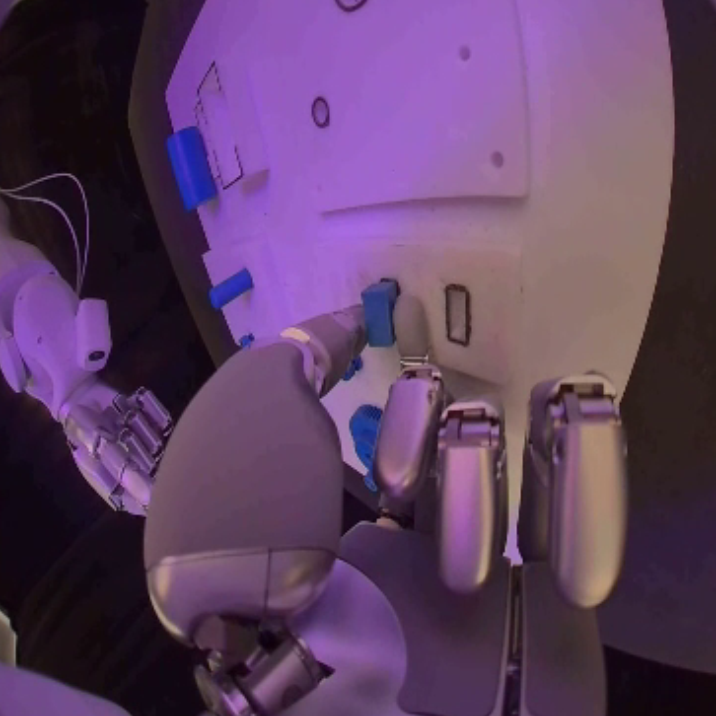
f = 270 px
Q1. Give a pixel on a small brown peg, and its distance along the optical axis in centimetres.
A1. I don't see any small brown peg in this image.

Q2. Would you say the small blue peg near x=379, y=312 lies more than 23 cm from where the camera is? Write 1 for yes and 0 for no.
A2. 0

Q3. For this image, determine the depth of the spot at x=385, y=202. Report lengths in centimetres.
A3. Around 11.1 cm.

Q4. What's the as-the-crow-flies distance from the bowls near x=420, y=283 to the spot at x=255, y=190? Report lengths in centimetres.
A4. No bowls in view, so I can't say.

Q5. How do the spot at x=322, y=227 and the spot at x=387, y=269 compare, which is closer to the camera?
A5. Going with the spot at x=387, y=269.

